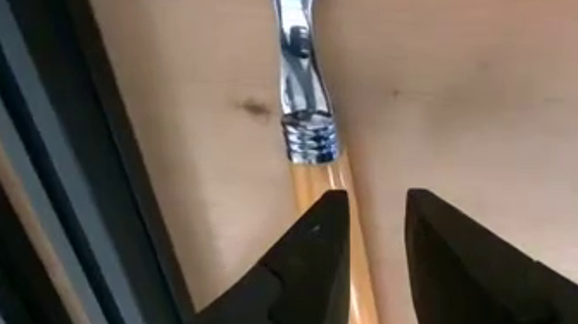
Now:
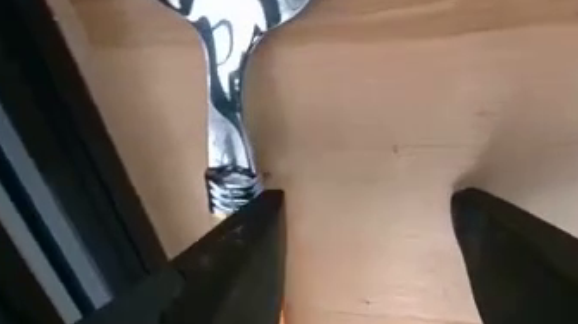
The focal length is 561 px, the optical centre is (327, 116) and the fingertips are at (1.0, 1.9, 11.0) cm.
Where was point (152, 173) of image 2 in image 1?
[146, 102]
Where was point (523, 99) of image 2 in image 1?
[522, 55]
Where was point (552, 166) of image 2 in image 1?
[541, 121]
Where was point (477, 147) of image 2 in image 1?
[473, 97]
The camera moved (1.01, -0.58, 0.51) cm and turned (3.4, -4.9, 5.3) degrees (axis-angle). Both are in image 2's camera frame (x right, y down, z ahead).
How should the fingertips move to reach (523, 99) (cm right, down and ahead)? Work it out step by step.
In image 1: (522, 55)
Lens distortion: small
Without the rotation = (522, 55) rotated by (-3.4, 4.9, -5.3) degrees = (571, 67)
Disparity in x = 571 - 523 = 48 px
Pixels from centre = 571 - 327 = 244 px
Depth = (focal length * move right - pixels from centre * move ahead) / disparity = (561 * 1.01 - 244 * 0.51) / 48 = (566.61 - 124.44) / 48 = 442.17 / 48 = 9.2 cm
Right of the camera = (x - centre x) * depth / focal length = (523 - 327) * 9.2 / 561 = 3.2 cm
Down from the camera = (y - centre y) * depth / focal length = (99 - 116) * 9.2 / 561 = -0.3 cm
From the fingertips = (right, down, depth) - fingertips = (3.2, -0.3, 9.2) - (1.0, 1.9, 11.0) = (2.2, -2.2, -1.8) cm
Between the fingers? no
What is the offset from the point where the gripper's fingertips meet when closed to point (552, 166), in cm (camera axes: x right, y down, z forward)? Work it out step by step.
In image 1: (541, 121)
Lens distortion: small
Without the rotation = (541, 121) rotated by (-3.4, 4.9, -5.3) degrees = (599, 132)
Disparity in x = 599 - 552 = 47 px
Pixels from centre = 599 - 327 = 272 px
Depth = (focal length * move right - pixels from centre * move ahead) / disparity = (561 * 1.01 - 272 * 0.51) / 47 = (566.61 - 138.72) / 47 = 427.89 / 47 = 9.1 cm
Right of the camera = (x - centre x) * depth / focal length = (552 - 327) * 9.1 / 561 = 3.6 cm
Down from the camera = (y - centre y) * depth / focal length = (166 - 116) * 9.1 / 561 = 0.8 cm
From the fingertips = (right, down, depth) - fingertips = (3.6, 0.8, 9.1) - (1.0, 1.9, 11.0) = (2.6, -1.1, -1.9) cm
Between the fingers? maybe
